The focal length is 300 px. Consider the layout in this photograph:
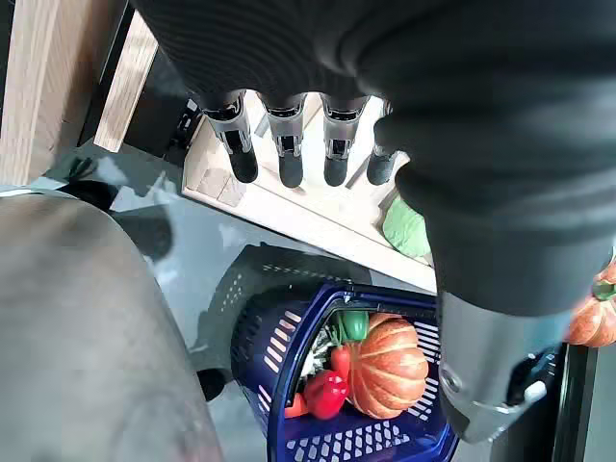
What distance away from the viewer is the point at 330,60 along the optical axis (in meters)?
0.063

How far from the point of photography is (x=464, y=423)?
87 mm

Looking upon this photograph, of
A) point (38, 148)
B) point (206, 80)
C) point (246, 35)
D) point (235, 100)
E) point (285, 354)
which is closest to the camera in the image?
point (246, 35)

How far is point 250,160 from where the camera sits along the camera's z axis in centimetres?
16.8

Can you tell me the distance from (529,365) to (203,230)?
534mm

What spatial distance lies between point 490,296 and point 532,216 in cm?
2.0

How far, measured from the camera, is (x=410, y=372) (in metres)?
0.522

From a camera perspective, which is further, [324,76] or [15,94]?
[15,94]

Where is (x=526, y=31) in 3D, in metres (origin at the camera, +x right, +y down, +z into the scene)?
(0.029, -0.030, 0.042)

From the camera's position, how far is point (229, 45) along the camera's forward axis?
69mm

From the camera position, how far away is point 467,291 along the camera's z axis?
6.8cm

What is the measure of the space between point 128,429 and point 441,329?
0.105m

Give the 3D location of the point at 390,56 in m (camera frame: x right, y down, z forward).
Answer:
(0.013, -0.034, 0.052)

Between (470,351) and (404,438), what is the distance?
659 millimetres

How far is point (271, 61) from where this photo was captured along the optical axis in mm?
72

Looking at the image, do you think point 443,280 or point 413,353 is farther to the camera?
point 413,353

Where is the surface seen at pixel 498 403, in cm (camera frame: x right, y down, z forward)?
(4.7, 4.0, 7.8)

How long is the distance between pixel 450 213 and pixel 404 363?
0.523 meters

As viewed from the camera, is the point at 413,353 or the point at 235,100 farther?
the point at 413,353

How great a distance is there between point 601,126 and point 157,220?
1.923 ft

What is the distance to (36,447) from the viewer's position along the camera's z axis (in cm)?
7.8

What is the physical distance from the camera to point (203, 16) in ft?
0.203

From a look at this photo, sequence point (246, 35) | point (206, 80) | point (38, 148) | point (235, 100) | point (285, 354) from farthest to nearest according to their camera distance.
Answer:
point (285, 354) > point (38, 148) > point (235, 100) > point (206, 80) > point (246, 35)
